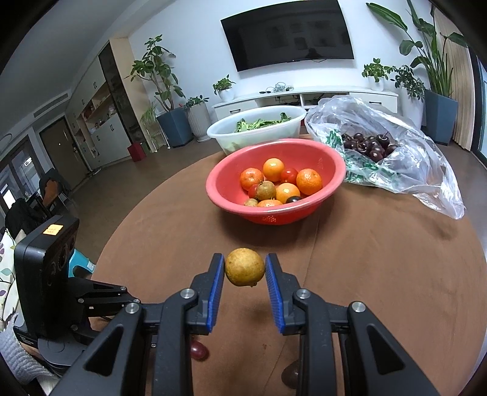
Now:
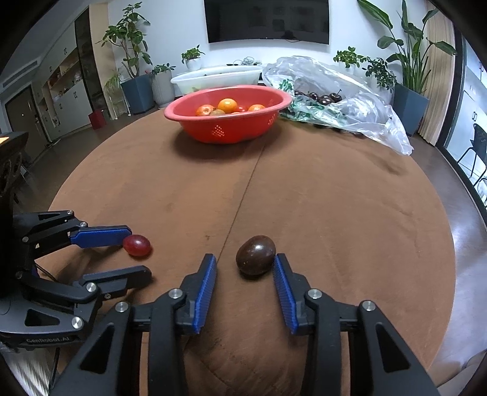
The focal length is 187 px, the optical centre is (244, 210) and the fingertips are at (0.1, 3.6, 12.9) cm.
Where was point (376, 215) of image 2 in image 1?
[423, 305]
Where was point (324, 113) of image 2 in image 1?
[378, 175]
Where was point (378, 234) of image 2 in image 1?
[421, 328]
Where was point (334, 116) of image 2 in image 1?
[388, 177]
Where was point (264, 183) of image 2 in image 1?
[320, 282]
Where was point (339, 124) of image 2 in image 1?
[394, 188]
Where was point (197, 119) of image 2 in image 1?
[246, 211]
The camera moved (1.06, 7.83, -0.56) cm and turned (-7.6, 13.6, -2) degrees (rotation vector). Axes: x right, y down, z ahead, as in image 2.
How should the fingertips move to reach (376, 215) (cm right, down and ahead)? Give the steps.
In image 1: (423, 305)
Lens distortion: too large to triangulate
Depth by eye ≈ 15.6 cm
Right of the camera ≈ 13.5 cm
Down from the camera ≈ 0.4 cm
Offset = (right, down, depth) − fingertips = (13.5, 0.4, 15.6) − (0.1, 3.6, 12.9) = (13.4, -3.2, 2.7) cm
Would closing now pinch that exact spot? no
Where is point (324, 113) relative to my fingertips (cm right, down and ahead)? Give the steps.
In image 1: (378, 175)
Lens distortion: too large to triangulate
Depth by eye ≈ 24.4 cm
Right of the camera ≈ 12.4 cm
Down from the camera ≈ -15.2 cm
Offset = (right, down, depth) − fingertips = (12.4, -15.2, 24.4) − (0.1, 3.6, 12.9) = (12.3, -18.8, 11.5) cm
Would closing now pinch that exact spot? no
